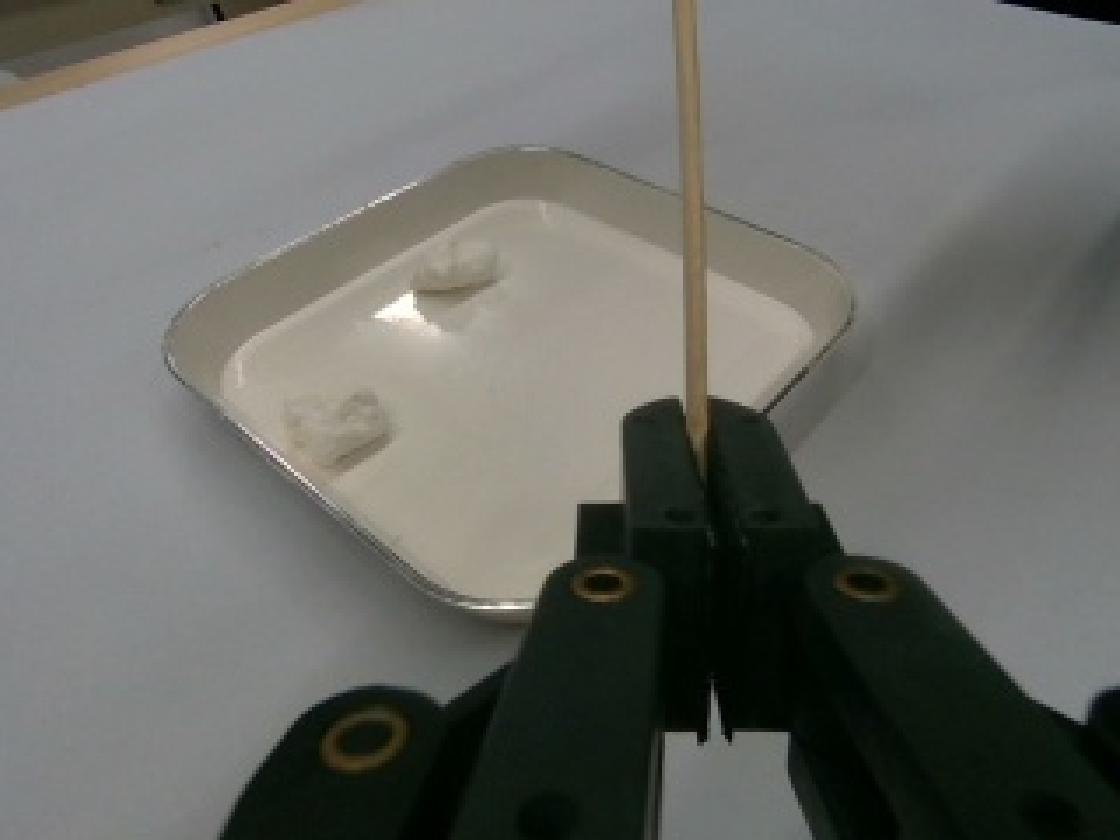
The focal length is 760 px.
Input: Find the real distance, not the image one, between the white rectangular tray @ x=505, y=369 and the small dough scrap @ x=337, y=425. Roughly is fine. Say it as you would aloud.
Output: five centimetres
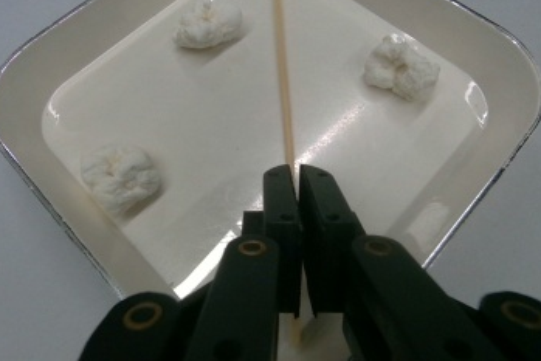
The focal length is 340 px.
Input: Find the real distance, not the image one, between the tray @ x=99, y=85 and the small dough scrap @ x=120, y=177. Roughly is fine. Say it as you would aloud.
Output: five centimetres
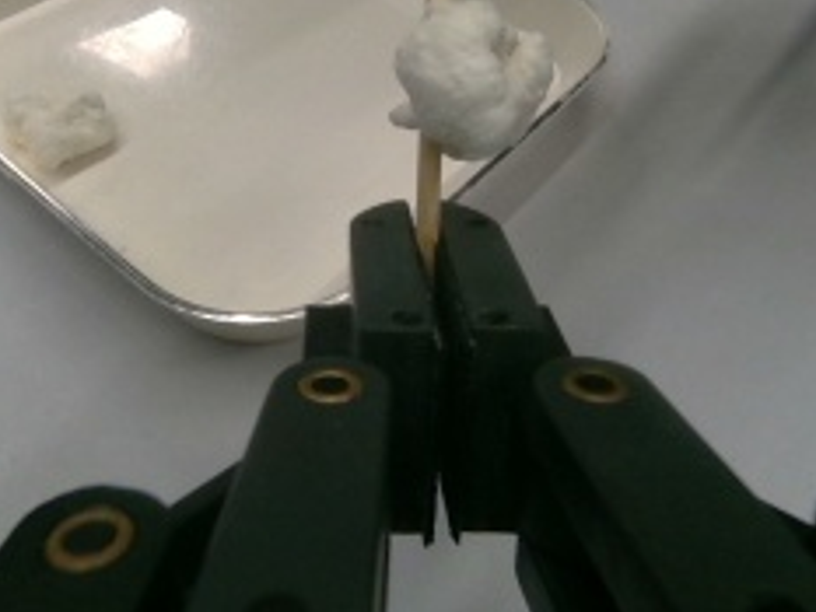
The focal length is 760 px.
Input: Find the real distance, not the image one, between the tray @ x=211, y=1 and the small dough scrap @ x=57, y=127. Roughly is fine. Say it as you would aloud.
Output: eight centimetres
